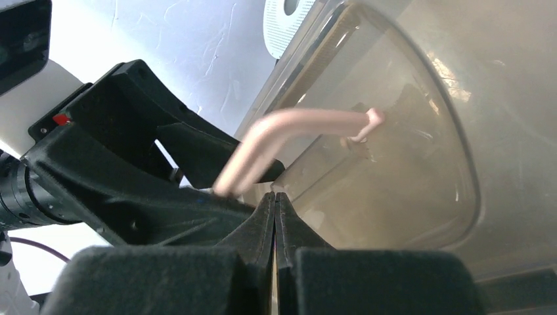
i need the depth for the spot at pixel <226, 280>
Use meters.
roughly 0.033 m
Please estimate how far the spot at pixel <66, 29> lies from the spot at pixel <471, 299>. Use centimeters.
roughly 64.2 cm
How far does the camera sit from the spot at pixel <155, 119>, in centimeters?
roughly 18.2 cm
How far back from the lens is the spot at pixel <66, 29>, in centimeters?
roughly 48.4 cm
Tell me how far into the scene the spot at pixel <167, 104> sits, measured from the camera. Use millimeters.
roughly 180 mm
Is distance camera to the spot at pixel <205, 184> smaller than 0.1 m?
no
